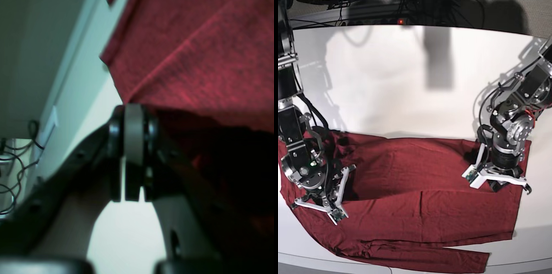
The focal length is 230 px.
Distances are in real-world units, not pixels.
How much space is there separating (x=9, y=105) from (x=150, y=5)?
0.515 metres

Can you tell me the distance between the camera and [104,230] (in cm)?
35.2

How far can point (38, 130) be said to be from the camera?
2.401ft

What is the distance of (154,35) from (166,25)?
2.2cm

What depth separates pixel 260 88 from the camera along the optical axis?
0.501 ft

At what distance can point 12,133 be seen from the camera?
0.715 metres

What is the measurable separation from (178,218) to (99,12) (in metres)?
0.437

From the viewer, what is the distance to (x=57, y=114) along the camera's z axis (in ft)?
1.920

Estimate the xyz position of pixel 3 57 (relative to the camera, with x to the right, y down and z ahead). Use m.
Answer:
(-0.313, -0.185, 0.520)

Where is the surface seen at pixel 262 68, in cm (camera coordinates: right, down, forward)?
(8.4, -4.6, 15.3)

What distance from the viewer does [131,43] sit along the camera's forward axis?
32.0 centimetres

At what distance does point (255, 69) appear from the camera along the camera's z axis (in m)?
0.156

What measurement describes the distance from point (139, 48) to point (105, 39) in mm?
118

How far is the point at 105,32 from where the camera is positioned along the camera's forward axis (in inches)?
15.53

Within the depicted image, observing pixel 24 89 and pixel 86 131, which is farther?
pixel 24 89

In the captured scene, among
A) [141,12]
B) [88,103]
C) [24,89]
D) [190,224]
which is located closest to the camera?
[190,224]

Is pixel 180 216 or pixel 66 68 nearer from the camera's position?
pixel 180 216

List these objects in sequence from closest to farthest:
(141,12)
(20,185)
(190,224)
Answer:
(190,224)
(141,12)
(20,185)

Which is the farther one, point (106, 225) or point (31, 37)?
point (31, 37)

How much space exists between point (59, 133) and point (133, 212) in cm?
35.7

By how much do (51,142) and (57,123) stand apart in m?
0.066

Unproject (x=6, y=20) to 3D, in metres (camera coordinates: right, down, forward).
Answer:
(-0.271, -0.242, 0.460)

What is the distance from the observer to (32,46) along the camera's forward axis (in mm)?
522
